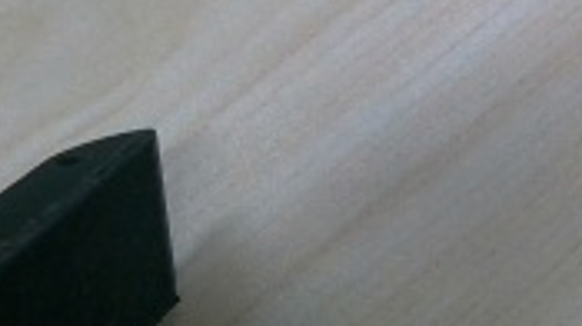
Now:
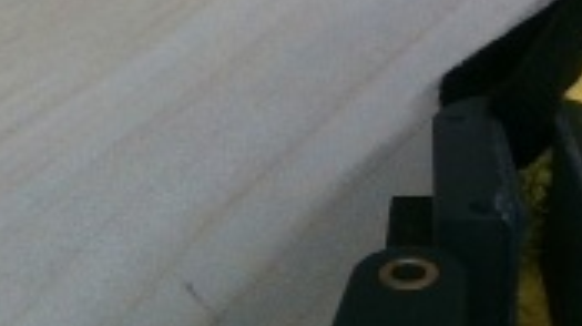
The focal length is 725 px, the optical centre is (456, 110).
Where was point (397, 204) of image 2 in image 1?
on the gripper
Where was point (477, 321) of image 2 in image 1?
on the gripper
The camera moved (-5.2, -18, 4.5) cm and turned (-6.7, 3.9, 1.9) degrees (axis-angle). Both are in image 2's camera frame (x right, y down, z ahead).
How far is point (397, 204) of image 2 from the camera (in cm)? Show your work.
Same point in image 1: it moves with the camera, so can't triangulate
Depth: about 8.7 cm
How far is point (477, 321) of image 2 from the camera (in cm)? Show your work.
Same point in image 1: it moves with the camera, so can't triangulate
Depth: about 7.6 cm
